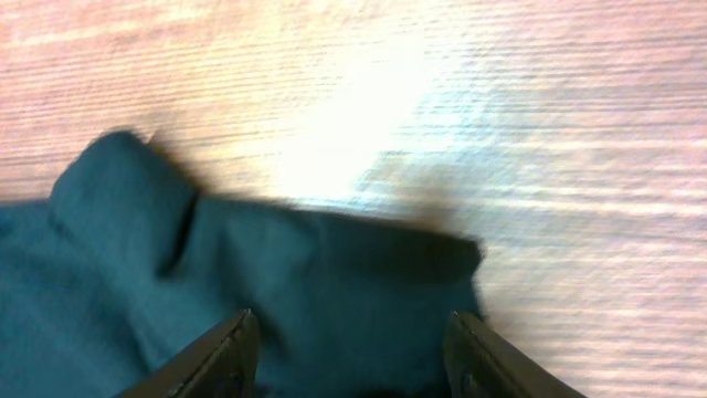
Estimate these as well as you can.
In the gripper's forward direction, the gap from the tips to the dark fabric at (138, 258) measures 0.048 m.
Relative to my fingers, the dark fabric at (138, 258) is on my left.
